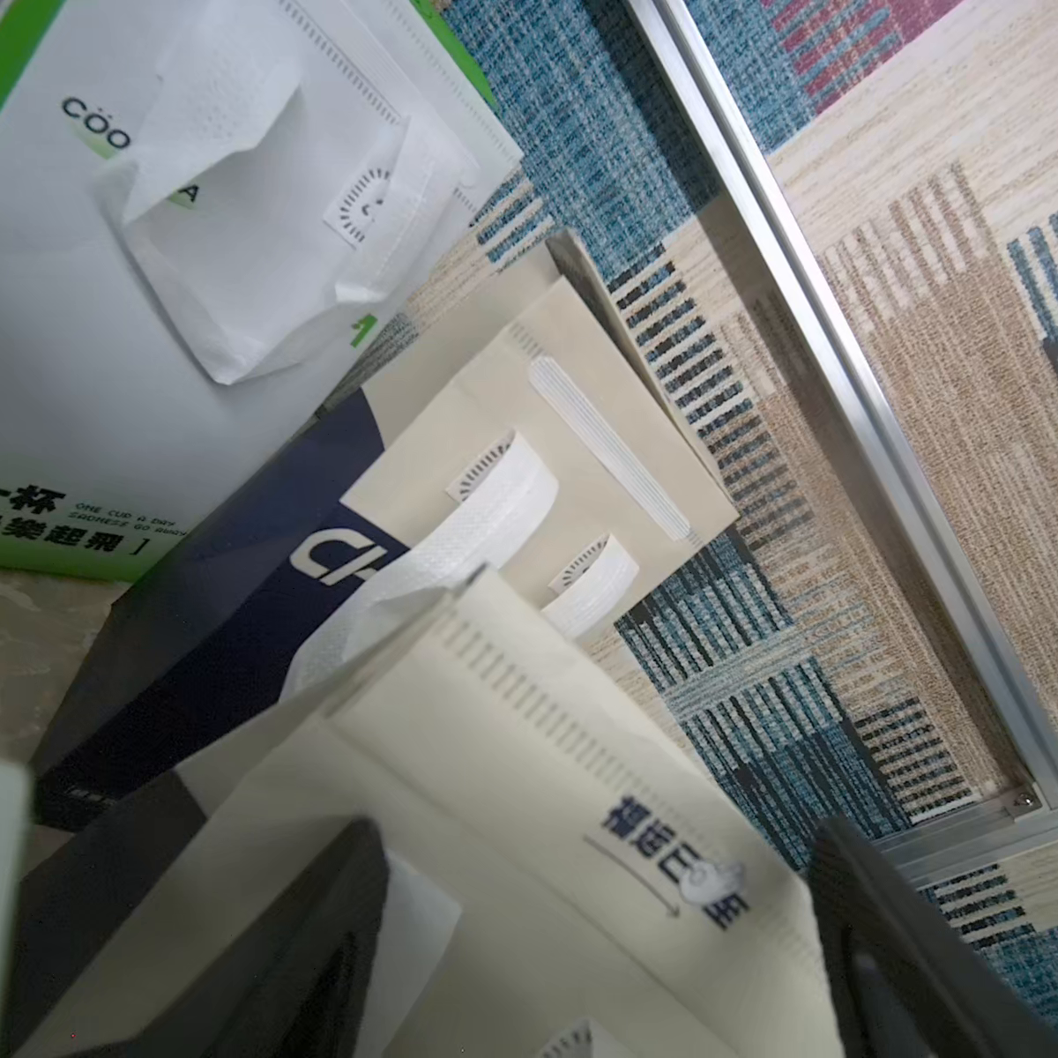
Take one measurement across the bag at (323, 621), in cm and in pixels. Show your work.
Physical size ≈ 27.1 cm
Opposite edges: (52, 825), (646, 380)
Size in pixels = √((646 - 52)² + (825 - 380)²) = 742 px
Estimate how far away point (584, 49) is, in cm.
42.8
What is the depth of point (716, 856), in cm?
10.0
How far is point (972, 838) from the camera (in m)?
0.534
